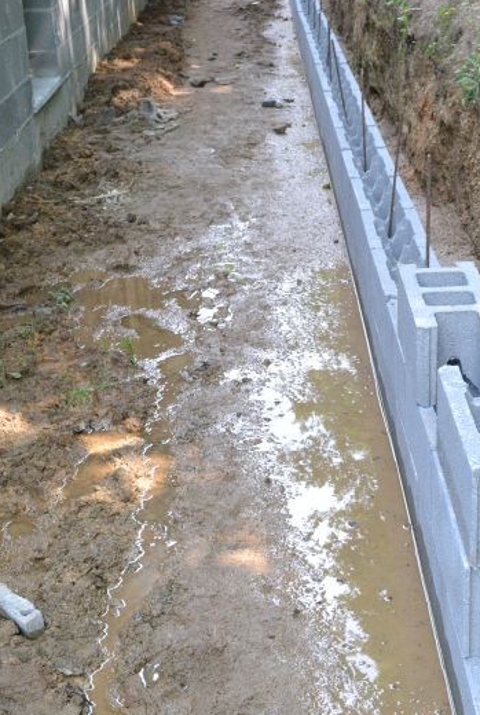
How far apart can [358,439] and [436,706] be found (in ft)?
5.70

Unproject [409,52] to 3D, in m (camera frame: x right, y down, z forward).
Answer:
(1.22, -2.19, 7.89)

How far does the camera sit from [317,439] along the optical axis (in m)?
5.04

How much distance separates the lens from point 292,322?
6217 millimetres

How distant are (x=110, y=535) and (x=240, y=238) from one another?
3547 mm

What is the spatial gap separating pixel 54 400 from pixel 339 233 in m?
2.96

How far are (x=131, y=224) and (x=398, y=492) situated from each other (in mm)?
3775

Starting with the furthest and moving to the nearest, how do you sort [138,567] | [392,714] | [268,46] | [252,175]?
[268,46] > [252,175] > [138,567] > [392,714]

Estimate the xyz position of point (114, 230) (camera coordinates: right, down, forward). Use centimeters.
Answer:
(-87, -88, 765)

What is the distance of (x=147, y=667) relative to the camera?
3639mm

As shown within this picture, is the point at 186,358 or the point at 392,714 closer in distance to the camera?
the point at 392,714

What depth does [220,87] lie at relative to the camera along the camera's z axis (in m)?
12.0

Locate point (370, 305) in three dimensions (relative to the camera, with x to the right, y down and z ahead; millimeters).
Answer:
(700, -275, 5821)

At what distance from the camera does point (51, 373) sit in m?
5.65

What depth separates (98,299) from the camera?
21.7ft

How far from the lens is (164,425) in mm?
5164

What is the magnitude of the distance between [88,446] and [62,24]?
19.8ft

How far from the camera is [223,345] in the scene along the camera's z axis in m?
5.95

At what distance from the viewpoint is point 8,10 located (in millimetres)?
7786

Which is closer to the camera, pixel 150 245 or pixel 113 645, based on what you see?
pixel 113 645

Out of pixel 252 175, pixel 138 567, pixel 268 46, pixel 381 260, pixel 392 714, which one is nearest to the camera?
pixel 392 714

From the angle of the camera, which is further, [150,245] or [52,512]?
[150,245]

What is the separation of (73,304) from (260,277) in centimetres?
118
